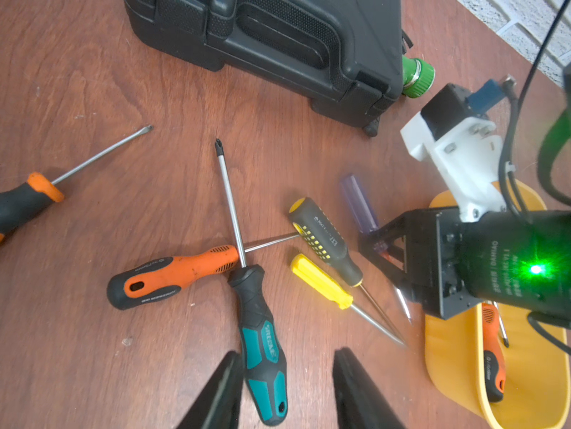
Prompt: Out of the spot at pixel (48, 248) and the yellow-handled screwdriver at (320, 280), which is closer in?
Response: It's the spot at pixel (48, 248).

